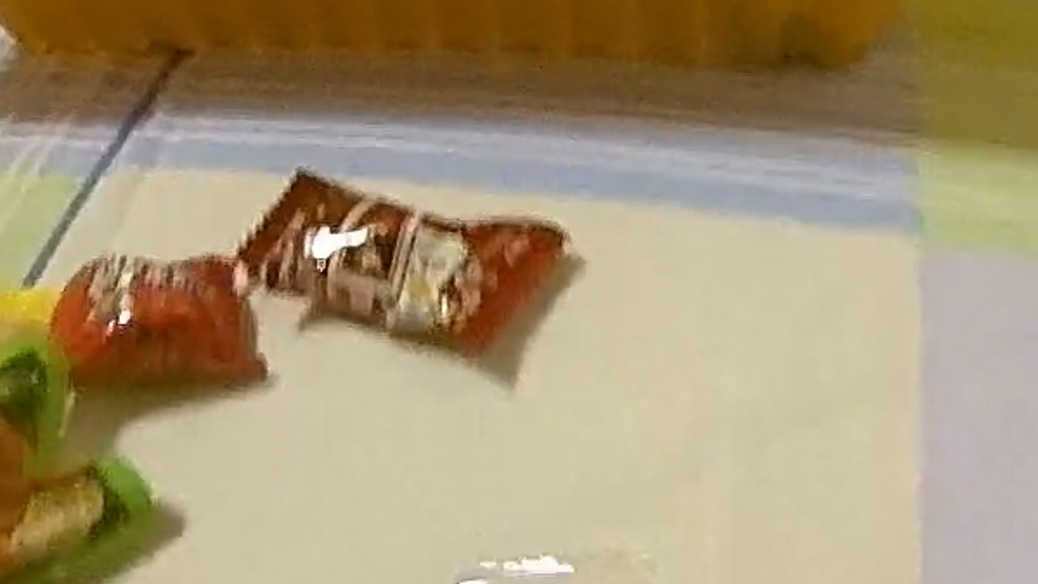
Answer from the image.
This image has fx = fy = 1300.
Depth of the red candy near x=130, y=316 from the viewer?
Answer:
~20.9 cm.
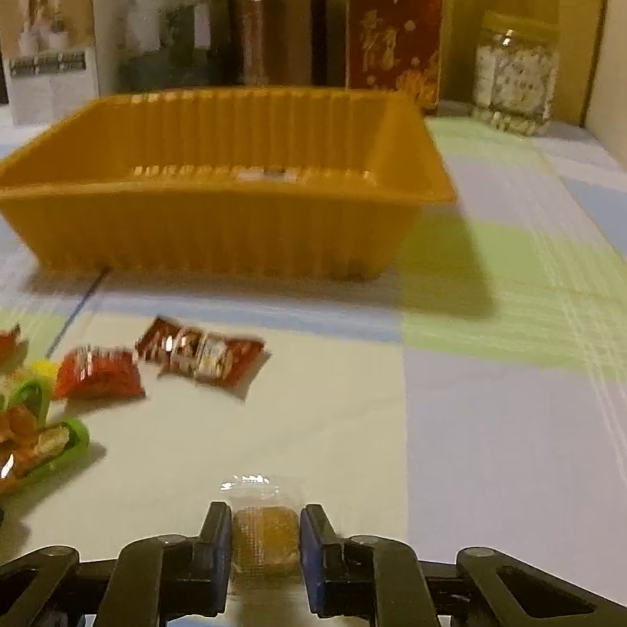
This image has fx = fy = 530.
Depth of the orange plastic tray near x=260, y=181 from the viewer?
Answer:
~23.1 cm.
